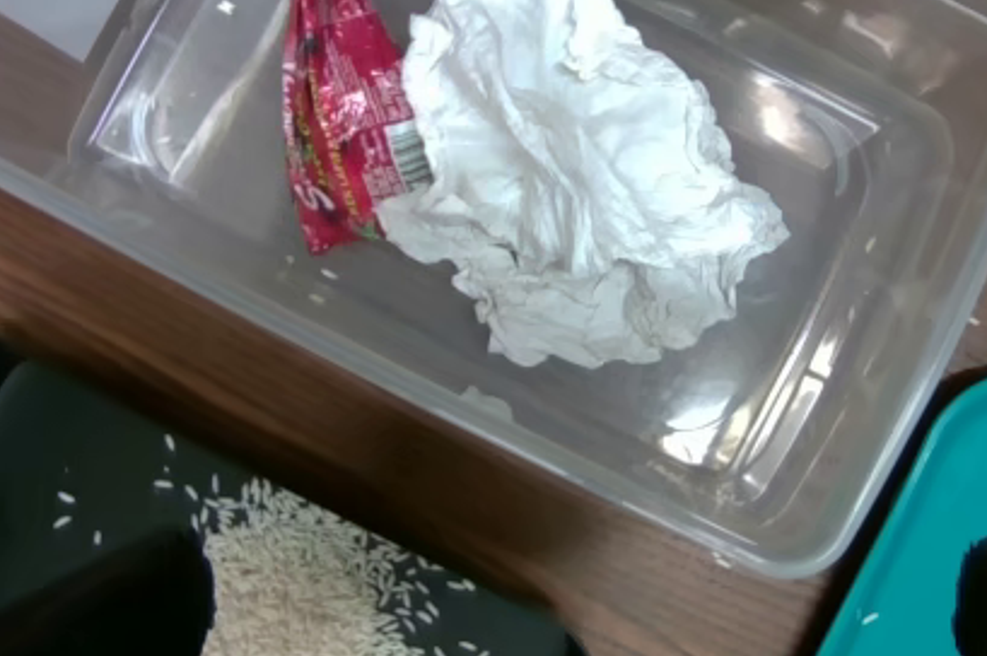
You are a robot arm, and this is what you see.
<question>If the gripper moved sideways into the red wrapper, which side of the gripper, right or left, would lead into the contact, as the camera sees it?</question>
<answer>left</answer>
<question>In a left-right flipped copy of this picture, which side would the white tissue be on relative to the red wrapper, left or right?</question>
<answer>left</answer>
